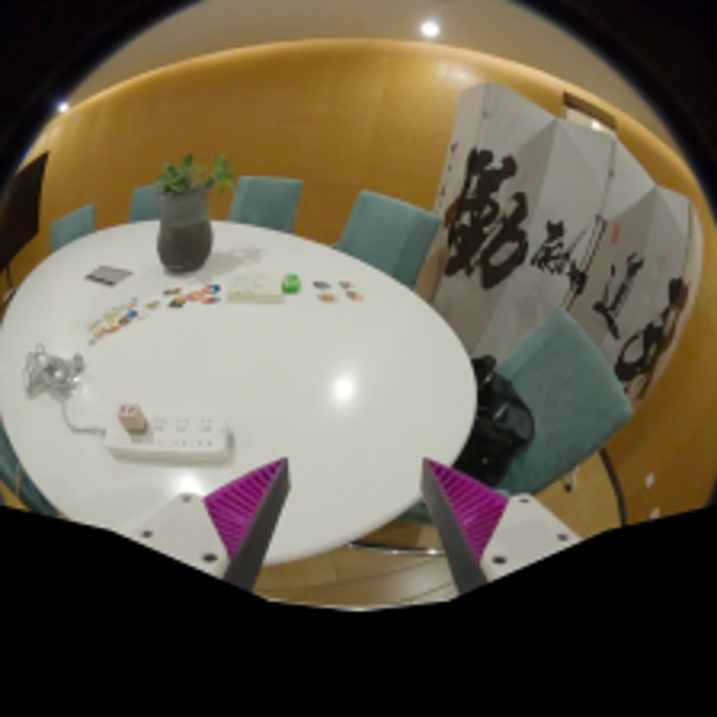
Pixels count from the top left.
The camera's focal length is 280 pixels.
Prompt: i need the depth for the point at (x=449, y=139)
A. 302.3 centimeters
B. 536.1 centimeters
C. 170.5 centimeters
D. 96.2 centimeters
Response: C

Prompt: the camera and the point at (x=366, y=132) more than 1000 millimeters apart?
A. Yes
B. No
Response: A

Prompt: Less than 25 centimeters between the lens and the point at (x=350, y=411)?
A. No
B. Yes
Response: A

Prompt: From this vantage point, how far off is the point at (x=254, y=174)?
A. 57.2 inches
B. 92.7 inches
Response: B

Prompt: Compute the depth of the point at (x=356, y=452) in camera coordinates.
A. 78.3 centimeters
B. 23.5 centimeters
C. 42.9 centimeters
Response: C

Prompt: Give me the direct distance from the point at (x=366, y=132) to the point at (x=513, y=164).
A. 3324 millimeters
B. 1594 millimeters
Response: B

